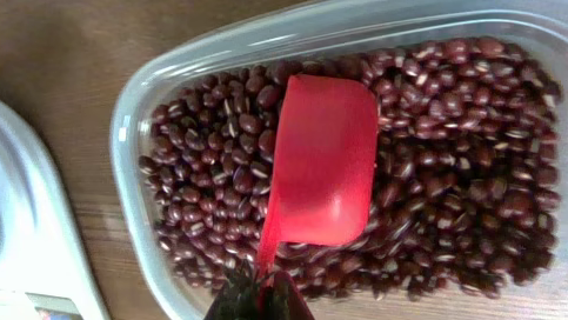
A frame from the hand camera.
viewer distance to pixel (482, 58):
5 inches
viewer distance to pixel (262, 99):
5 inches
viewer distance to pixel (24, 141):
10 inches
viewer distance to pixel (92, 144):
10 inches
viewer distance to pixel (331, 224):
5 inches
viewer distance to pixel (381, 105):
5 inches
